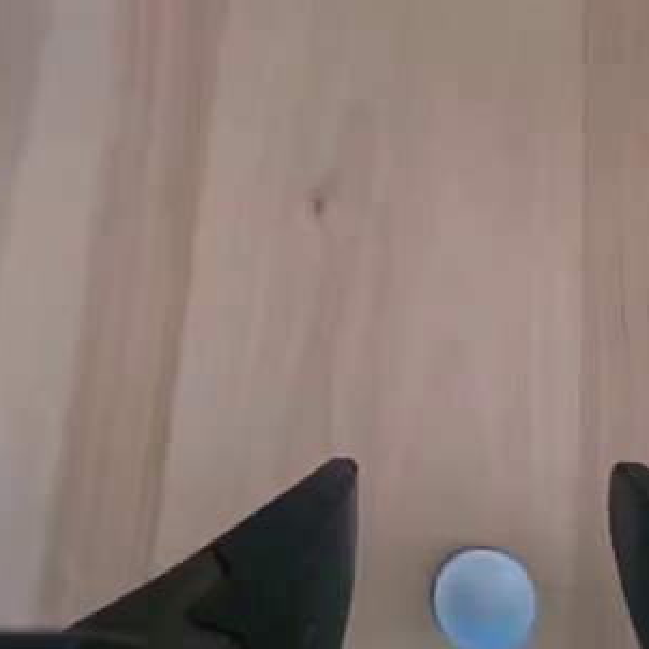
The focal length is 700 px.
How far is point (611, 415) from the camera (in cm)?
15.7
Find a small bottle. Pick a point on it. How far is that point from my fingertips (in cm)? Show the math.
Where the fingertips would meet: pixel (489, 501), depth ~ 10.9 cm
Small bottle: pixel (484, 600), depth ~ 14.4 cm
Ahead = object depth - fingertip depth = 14.4 - 10.9 = 3.5 cm
Right of the fingertips ~ 0.2 cm
Down from the fingertips ~ 2.7 cm
Total distance = sqrt(ahead**2 + right**2 + down**2) = sqrt(3.5**2 + 0.2**2 + 2.7**2) = 4.4 cm
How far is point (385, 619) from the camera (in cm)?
14.7
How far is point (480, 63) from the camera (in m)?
0.175
